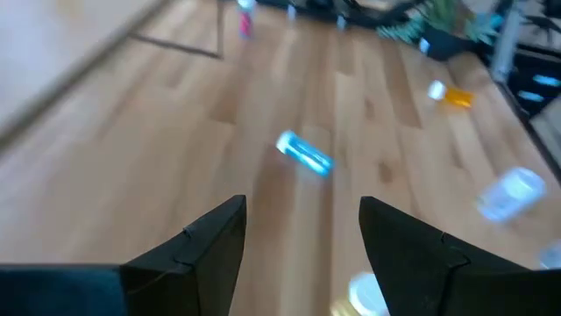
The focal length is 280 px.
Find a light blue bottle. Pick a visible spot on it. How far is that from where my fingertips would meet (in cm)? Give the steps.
Where the fingertips would meet: pixel (308, 210), depth ≈ 11.0 cm
Light blue bottle: pixel (293, 146), depth ≈ 32.8 cm
Forward = object depth − fingertip depth = 32.8 − 11.0 = 21.8 cm
Right of the fingertips ≈ 0.2 cm
Down from the fingertips ≈ -3.5 cm
Total distance = √(forward² + right² + down²) = √(21.8² + 0.2² + (-3.5)²) = 22.1 cm
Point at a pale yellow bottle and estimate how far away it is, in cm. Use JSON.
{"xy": [363, 283], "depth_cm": 19.1}
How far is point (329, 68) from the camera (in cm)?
48.6
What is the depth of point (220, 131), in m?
0.35
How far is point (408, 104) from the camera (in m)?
0.46
